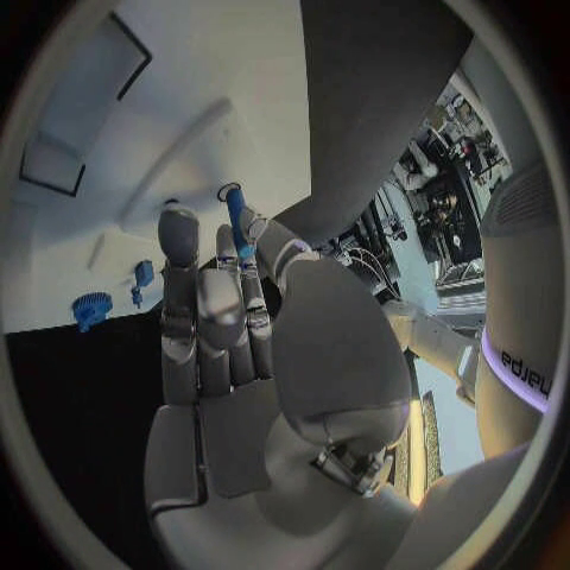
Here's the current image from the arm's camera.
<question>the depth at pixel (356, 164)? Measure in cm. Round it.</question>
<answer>20 centimeters from the camera.</answer>
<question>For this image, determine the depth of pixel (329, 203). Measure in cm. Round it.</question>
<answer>The camera is 30 centimeters from pixel (329, 203).</answer>
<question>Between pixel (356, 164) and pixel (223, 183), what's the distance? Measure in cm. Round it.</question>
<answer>It's about 20 centimeters.</answer>
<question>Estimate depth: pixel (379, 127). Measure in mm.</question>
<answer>Maybe 139 millimeters.</answer>
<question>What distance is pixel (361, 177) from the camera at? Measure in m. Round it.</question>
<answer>I'd estimate 0.25 meters.</answer>
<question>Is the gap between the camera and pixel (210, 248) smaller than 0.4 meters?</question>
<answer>yes</answer>
